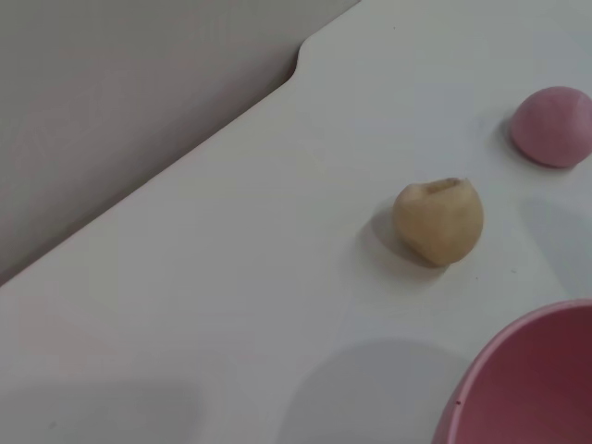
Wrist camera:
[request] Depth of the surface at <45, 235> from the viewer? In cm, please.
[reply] 37.4
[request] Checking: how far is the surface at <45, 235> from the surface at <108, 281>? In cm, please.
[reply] 6.5
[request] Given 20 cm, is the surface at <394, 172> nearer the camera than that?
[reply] No
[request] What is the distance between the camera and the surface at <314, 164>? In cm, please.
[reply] 41.9
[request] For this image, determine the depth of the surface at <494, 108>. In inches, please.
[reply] 18.8
